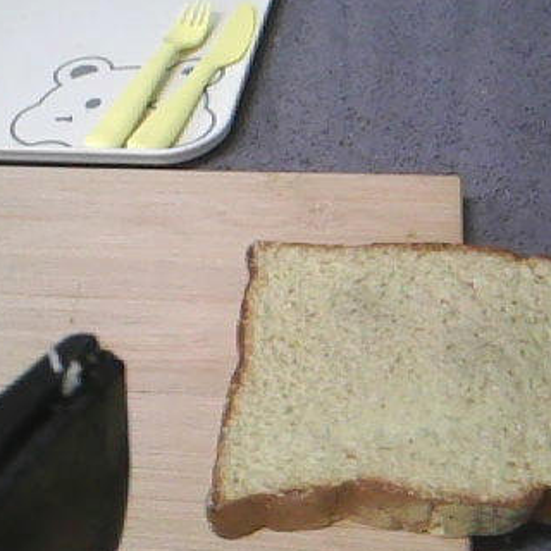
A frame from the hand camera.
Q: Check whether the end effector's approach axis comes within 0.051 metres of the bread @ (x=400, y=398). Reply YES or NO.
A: NO.
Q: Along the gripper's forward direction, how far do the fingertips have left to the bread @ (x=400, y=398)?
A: 5.6 inches.
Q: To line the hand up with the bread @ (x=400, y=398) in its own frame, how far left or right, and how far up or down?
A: Right by 0.8 inches, down by 4.2 inches.
